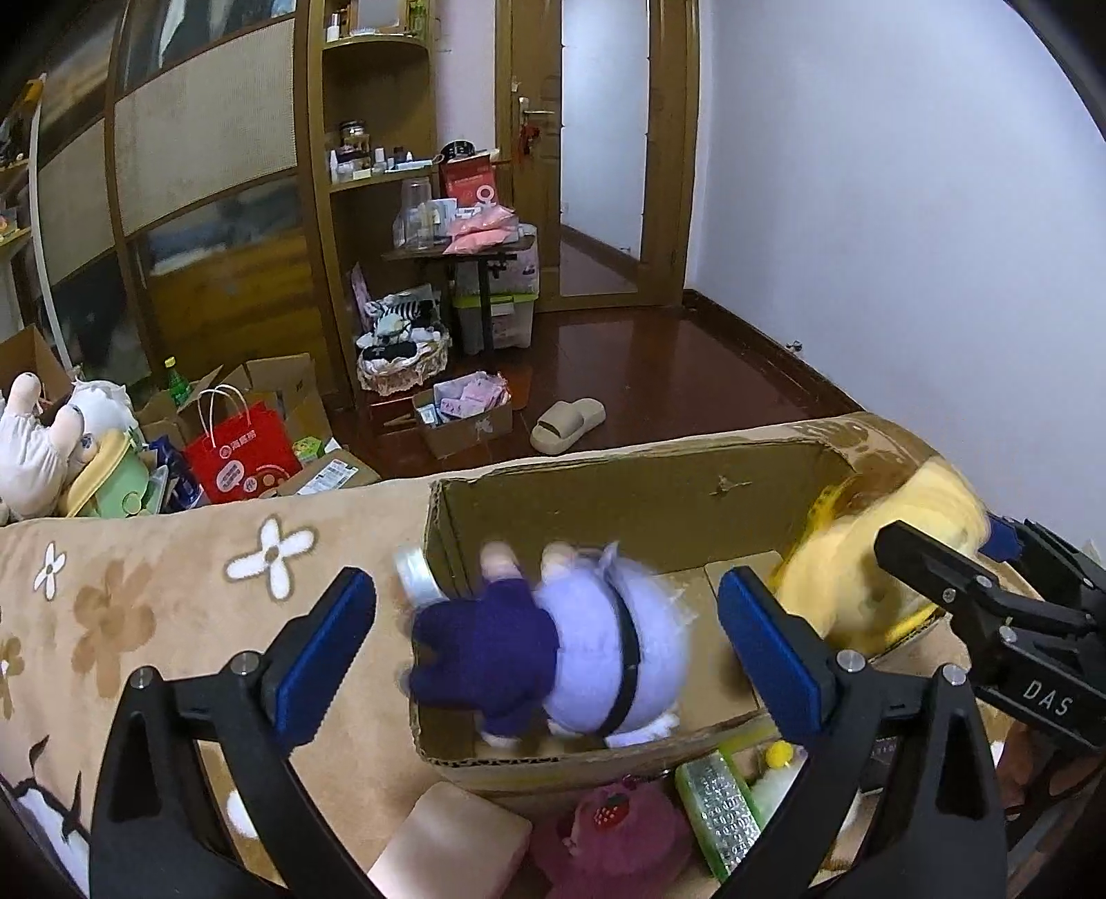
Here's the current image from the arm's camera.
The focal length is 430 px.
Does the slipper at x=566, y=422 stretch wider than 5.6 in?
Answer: No.
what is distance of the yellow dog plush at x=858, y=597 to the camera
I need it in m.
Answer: 0.131 m.
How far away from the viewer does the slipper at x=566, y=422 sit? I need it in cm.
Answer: 107.8 cm.
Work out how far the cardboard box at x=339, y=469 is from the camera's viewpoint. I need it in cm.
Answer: 76.0 cm.
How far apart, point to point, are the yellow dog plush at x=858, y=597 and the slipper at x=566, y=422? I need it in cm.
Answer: 95.9 cm.
